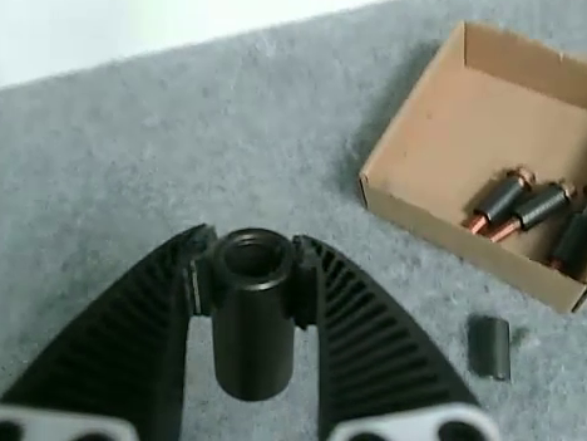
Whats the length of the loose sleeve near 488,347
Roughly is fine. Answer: 4 centimeters
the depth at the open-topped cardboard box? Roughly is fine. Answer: 37 centimeters
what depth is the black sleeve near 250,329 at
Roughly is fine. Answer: 11 centimeters
